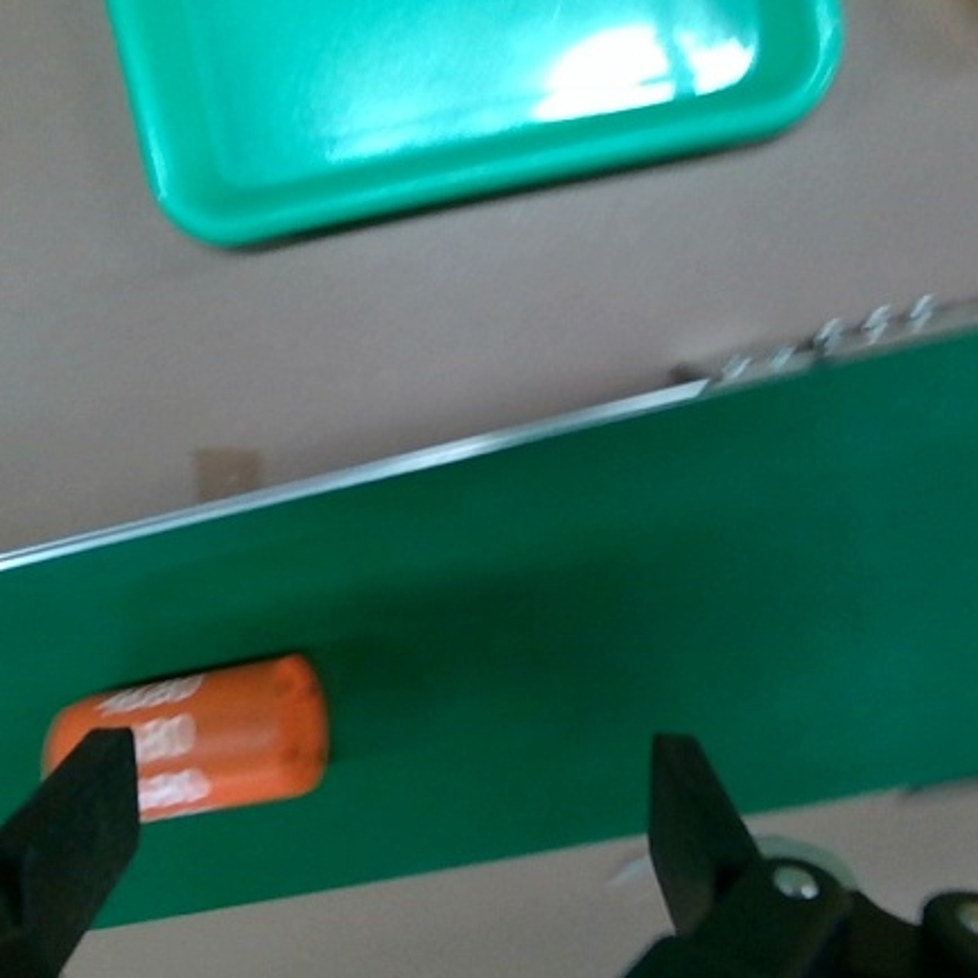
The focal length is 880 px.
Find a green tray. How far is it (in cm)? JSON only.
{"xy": [346, 57], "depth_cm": 33.4}
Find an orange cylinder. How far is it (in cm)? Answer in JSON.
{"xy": [224, 739], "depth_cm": 27.1}
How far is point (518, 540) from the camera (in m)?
0.291
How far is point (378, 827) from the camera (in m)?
0.314
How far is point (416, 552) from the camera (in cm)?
29.5
